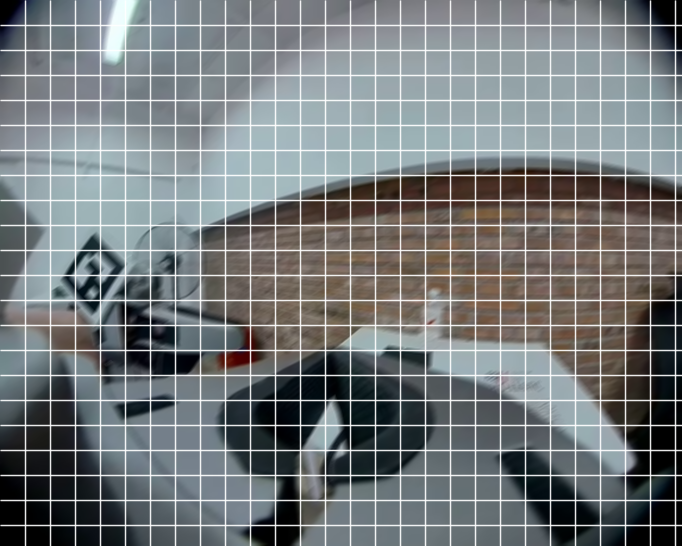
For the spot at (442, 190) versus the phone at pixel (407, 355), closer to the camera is the phone at pixel (407, 355).
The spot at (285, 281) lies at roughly 1.141 m from the camera.
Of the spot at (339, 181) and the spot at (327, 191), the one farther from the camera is the spot at (327, 191).
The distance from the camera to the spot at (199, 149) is 1.787 m.
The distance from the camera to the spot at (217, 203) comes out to 1.374 m.
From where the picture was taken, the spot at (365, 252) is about 0.850 m away.
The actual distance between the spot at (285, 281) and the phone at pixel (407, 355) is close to 0.912 m.
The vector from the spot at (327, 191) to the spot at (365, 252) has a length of 0.379 m.
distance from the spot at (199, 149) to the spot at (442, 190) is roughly 3.095 m
